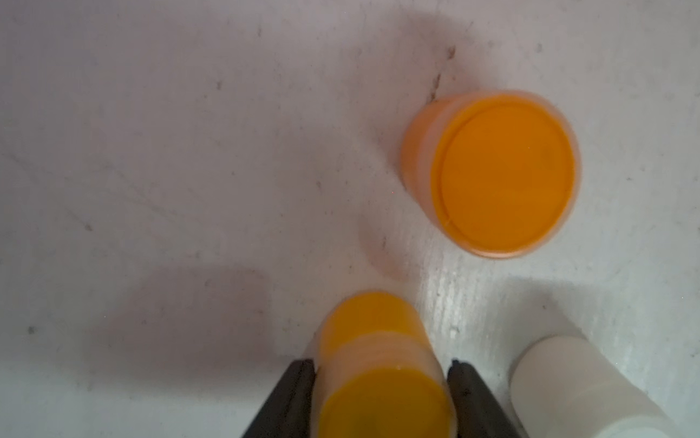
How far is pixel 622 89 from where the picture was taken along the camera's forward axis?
0.099 meters

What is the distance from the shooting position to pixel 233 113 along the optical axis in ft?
0.321

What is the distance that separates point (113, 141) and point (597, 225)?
0.466ft

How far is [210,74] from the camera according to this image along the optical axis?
0.095m

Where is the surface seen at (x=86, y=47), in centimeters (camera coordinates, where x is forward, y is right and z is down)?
(9.3, -6.5, -4.1)

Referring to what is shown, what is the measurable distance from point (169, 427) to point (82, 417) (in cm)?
2.4

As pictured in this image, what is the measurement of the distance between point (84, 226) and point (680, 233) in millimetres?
179

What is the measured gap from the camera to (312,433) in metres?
0.087

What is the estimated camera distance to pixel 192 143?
10.0 cm

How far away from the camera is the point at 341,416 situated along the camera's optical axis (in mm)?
83

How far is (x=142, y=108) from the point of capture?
0.097 meters

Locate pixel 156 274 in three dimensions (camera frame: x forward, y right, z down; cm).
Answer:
(10.9, -5.4, 1.4)

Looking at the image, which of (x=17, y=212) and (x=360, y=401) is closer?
(x=360, y=401)

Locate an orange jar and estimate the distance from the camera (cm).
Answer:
[381,422], 8.4 cm

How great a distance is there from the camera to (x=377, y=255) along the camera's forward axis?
0.361 ft

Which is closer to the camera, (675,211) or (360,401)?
(360,401)

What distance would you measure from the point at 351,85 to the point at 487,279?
0.227ft

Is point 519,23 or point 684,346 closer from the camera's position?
point 519,23
